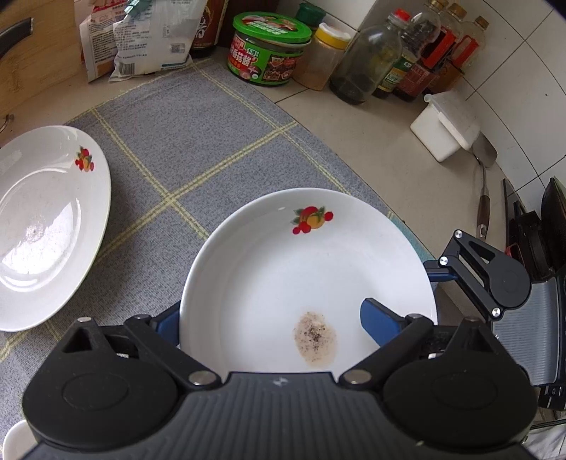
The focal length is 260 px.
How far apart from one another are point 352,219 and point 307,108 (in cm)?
21.5

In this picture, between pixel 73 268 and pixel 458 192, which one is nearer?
pixel 73 268

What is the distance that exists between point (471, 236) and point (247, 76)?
1.022 ft

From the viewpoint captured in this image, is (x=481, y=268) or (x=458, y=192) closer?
(x=481, y=268)

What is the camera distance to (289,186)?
256 mm

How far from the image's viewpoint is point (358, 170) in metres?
0.304

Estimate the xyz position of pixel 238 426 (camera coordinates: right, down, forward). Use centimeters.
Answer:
(-0.9, 3.9, 4.4)

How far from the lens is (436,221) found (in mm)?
325

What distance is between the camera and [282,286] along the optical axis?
0.161m

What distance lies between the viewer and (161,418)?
4.3 cm

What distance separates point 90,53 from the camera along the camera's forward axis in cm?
19.3

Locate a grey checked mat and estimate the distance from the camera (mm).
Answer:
[198, 142], 241 mm

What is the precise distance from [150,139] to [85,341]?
0.210 m

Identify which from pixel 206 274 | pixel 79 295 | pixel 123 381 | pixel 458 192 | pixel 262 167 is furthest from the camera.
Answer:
pixel 458 192

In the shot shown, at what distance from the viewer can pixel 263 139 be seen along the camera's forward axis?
0.268 m

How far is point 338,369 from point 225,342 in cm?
7.4

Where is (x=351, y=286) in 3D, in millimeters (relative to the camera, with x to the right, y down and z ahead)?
(48, 33, 174)

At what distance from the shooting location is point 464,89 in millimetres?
523
